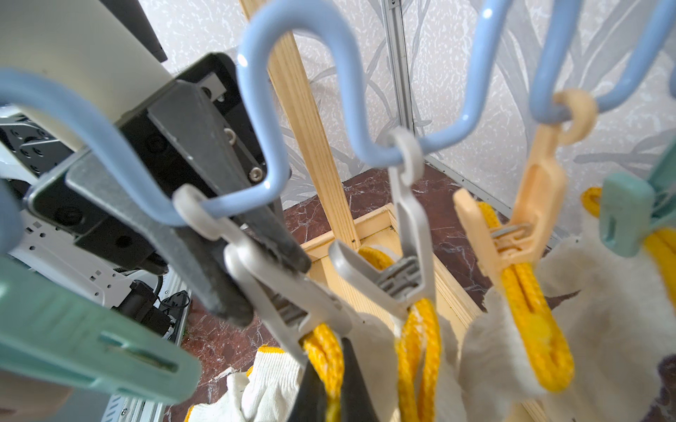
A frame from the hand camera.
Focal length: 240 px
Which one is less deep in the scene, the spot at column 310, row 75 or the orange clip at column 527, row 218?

the orange clip at column 527, row 218

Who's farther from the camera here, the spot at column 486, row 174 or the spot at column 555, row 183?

the spot at column 486, row 174

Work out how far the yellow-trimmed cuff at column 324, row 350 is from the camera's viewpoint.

77 millimetres

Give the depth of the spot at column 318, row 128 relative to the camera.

361 millimetres

